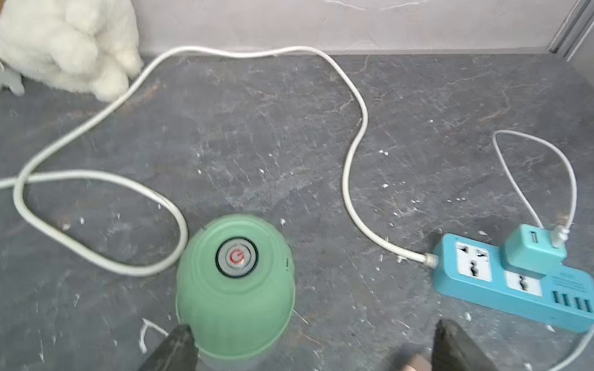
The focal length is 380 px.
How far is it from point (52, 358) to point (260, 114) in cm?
32.3

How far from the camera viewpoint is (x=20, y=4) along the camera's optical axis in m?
0.439

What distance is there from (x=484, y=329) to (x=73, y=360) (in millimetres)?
364

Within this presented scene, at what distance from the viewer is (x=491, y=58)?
0.671m

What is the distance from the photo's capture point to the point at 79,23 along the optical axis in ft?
1.420

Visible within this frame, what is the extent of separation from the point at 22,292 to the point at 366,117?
16.57 inches

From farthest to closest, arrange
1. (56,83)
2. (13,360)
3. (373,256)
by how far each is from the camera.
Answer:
(56,83), (373,256), (13,360)

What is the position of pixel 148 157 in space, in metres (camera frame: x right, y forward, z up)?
(-0.174, 0.456, 0.034)

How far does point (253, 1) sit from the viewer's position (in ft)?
1.861

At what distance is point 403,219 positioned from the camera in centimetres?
44.3

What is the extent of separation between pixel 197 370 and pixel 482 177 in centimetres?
39.3

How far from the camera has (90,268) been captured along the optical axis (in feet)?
1.231

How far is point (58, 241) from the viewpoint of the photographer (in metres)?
0.385

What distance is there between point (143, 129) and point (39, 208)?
135 millimetres

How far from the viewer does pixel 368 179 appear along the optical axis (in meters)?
0.472

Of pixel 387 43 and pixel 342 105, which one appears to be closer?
pixel 342 105

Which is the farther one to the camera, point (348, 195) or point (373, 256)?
point (348, 195)

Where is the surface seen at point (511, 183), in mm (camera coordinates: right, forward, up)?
(286, 494, 5)

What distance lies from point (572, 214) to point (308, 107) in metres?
0.366

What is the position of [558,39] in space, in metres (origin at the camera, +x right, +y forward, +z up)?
(0.553, 0.743, 0.289)

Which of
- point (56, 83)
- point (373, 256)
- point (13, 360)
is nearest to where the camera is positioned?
point (13, 360)

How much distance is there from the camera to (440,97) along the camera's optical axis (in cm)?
58.6

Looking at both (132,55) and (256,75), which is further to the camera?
(256,75)
